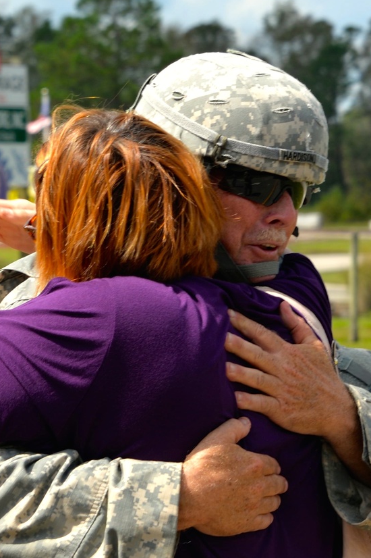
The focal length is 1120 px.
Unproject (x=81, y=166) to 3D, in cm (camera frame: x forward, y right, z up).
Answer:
(170, -16, 17)

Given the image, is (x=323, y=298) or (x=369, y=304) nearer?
(x=323, y=298)

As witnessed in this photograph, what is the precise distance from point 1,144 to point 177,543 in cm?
1037

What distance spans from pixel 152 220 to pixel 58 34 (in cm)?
7924

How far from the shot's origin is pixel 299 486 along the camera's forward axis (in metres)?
1.79

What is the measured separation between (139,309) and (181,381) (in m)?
0.12

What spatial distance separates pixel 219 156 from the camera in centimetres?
185

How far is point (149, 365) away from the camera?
1595 millimetres

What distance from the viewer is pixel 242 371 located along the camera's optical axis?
5.52 feet

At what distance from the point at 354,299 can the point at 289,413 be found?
39.9 ft

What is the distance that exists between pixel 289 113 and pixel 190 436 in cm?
58

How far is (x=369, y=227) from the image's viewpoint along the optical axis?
57926mm

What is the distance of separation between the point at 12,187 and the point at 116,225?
445 inches

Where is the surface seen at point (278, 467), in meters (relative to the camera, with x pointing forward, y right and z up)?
(1.74, 0.14, -0.29)

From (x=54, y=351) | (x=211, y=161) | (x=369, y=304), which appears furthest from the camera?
(x=369, y=304)

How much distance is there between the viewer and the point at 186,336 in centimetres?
162

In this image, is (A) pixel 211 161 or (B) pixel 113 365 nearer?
(B) pixel 113 365

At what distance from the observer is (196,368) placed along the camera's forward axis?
162cm

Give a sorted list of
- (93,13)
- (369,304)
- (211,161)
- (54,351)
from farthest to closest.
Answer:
(93,13)
(369,304)
(211,161)
(54,351)

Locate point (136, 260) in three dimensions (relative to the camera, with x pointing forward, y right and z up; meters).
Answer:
(1.68, -0.07, 0.03)

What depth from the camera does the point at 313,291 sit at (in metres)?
1.95

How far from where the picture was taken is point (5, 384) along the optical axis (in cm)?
160

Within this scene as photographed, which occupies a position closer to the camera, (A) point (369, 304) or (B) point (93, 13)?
(A) point (369, 304)
